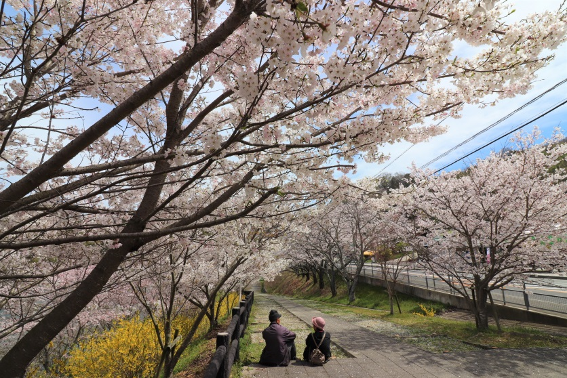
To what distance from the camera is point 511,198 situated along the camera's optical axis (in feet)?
28.5

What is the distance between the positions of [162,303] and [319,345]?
10.1 ft

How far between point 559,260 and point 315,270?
25856 millimetres

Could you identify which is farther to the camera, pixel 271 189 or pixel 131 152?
pixel 131 152

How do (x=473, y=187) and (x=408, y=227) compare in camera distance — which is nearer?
(x=473, y=187)

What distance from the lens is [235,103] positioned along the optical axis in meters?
3.80

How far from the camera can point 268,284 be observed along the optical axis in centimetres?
4762

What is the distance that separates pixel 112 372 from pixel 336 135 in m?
7.20

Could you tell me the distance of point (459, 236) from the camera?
1009 centimetres

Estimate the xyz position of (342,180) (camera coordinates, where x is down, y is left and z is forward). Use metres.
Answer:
(-0.11, -0.79, 4.11)

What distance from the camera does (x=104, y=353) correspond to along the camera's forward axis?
6.90 metres

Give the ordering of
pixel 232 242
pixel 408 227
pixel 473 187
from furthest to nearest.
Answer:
1. pixel 408 227
2. pixel 473 187
3. pixel 232 242

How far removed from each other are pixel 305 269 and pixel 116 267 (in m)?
34.1

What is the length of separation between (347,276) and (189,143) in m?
19.0

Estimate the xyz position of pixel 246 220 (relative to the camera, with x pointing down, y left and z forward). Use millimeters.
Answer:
(616, 722, 6023)

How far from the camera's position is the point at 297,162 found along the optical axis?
8.63 feet

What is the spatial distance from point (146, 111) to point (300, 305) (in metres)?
18.0

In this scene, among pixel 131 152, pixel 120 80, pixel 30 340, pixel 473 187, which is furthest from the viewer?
pixel 473 187

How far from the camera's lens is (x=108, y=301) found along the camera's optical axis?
39.0 feet

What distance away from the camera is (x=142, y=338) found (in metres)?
7.33

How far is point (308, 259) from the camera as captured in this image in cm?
2869

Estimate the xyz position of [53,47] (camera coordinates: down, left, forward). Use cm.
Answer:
(-134, 216, 290)

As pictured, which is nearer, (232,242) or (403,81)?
(403,81)
